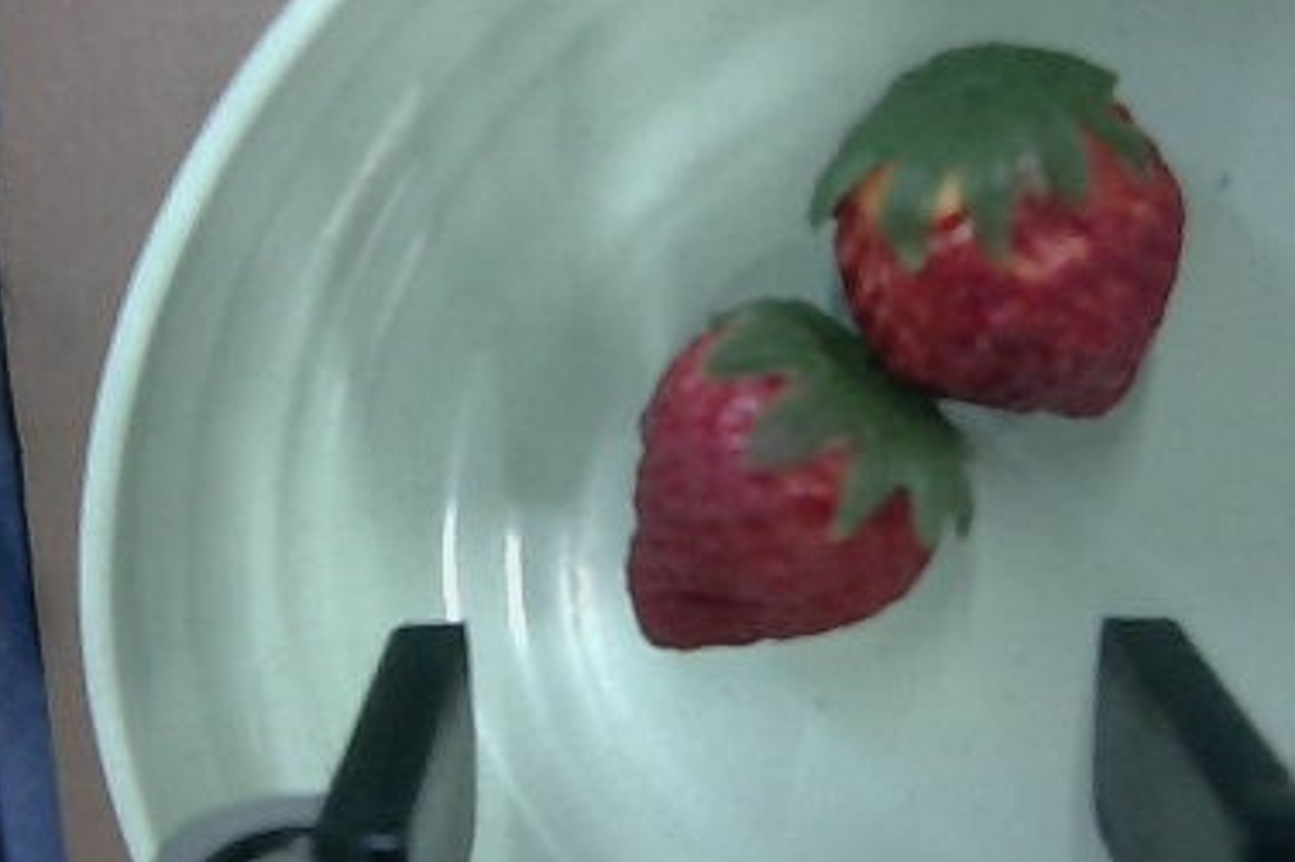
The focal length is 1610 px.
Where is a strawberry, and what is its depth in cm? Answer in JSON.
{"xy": [802, 479], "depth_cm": 14.3}
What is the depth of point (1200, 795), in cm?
11.7
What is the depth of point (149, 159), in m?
0.164
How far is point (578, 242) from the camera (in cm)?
15.6
